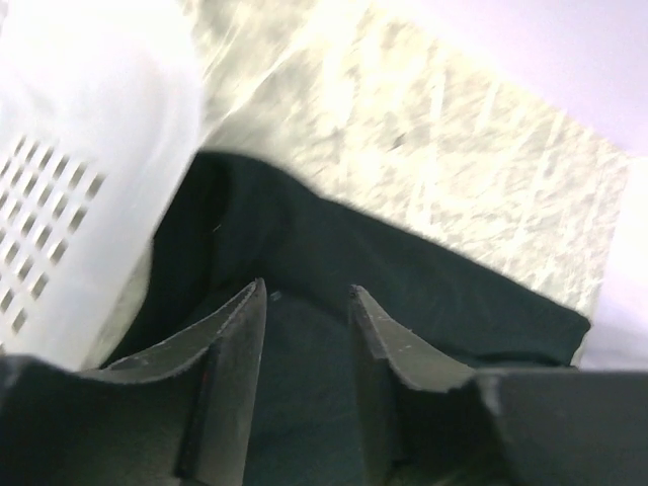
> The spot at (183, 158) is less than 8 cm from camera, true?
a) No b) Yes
a
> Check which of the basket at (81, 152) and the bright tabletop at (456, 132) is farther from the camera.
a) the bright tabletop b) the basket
a
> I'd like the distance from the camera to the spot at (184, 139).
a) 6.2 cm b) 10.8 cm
b
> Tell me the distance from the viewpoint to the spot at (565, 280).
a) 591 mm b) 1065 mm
a
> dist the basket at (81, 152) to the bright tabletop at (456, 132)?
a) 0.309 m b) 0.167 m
a
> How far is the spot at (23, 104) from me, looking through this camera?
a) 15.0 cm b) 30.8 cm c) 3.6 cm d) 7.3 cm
a
